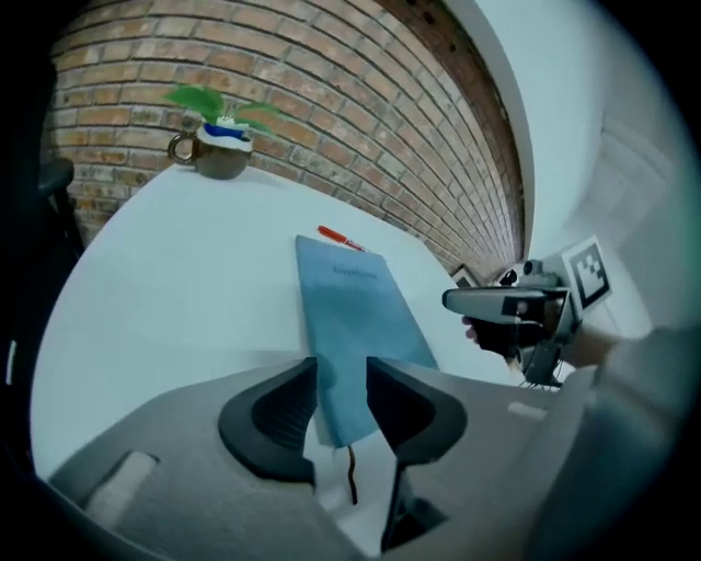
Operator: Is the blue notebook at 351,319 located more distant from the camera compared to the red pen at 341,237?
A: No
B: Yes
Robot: A: No
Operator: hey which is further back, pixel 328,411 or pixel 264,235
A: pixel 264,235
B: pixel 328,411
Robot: A: pixel 264,235
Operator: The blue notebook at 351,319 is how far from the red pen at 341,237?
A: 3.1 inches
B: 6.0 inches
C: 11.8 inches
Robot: B: 6.0 inches
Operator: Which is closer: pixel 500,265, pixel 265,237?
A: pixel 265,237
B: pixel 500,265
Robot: A: pixel 265,237
